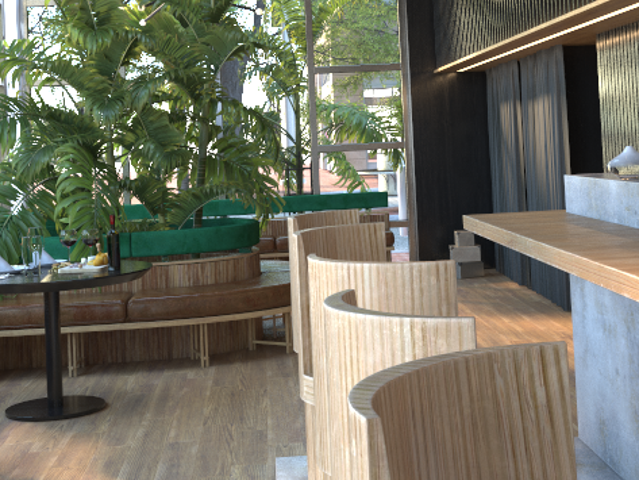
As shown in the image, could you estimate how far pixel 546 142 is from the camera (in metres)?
9.57

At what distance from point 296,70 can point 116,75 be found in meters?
4.03

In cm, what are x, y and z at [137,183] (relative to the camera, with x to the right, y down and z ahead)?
(-127, -40, 839)

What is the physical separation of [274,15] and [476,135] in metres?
2.42

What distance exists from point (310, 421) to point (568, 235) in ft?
3.95

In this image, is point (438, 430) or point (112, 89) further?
point (112, 89)

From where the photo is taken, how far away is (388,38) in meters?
12.3

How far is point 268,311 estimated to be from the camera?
7855mm

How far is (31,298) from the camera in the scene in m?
7.87

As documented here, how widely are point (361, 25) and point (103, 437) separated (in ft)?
23.6

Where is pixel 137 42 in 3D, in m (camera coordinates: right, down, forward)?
(-1.31, -1.40, 8.49)

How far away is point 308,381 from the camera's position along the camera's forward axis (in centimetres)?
352

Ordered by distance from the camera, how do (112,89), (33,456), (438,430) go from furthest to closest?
(112,89) > (33,456) > (438,430)

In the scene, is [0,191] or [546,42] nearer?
[0,191]

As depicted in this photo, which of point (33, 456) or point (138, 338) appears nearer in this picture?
point (33, 456)

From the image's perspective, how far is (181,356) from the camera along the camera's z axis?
8142 millimetres

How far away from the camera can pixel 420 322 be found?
181 centimetres

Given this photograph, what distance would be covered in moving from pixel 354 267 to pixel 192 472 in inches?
114

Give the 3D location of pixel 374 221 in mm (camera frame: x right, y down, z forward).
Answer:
(566, -198, 12305)

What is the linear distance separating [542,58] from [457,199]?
3088 millimetres

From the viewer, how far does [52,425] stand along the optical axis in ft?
20.9

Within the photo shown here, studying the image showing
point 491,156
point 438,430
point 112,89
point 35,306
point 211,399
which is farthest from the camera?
point 491,156

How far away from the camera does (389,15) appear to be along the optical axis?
12.3m
